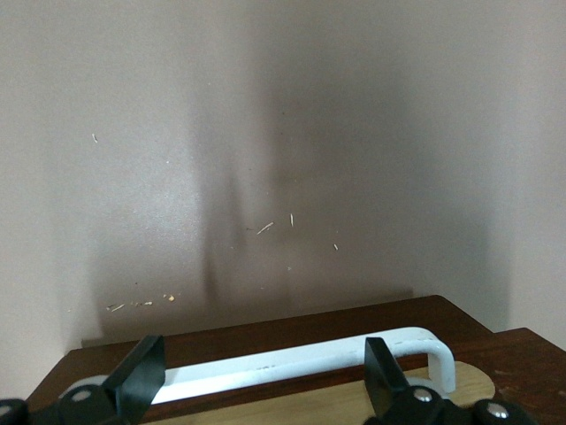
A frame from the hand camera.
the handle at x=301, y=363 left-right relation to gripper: Right
